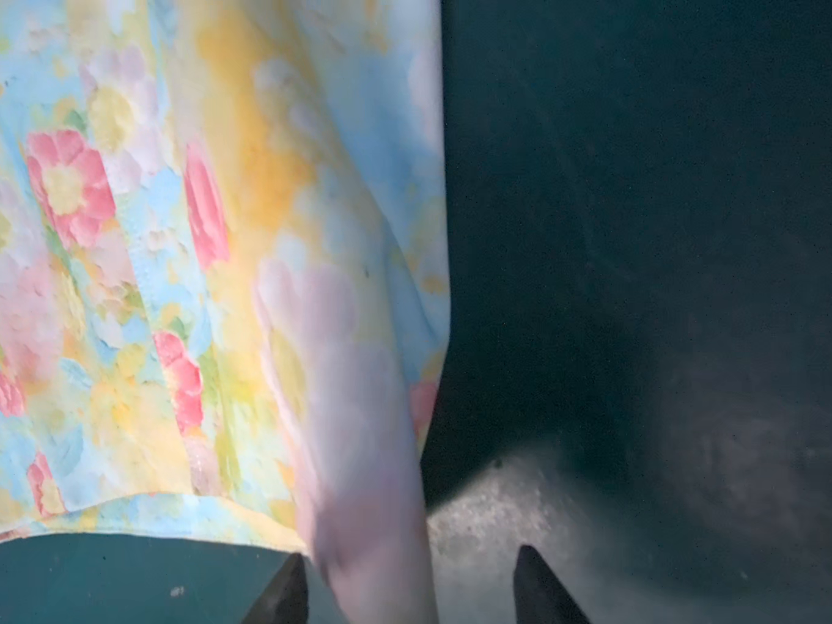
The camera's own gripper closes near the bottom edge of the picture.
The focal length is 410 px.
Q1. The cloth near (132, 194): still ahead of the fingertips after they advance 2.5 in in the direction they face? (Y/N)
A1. Y

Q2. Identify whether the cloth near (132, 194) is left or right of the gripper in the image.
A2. Left, judging by the image.

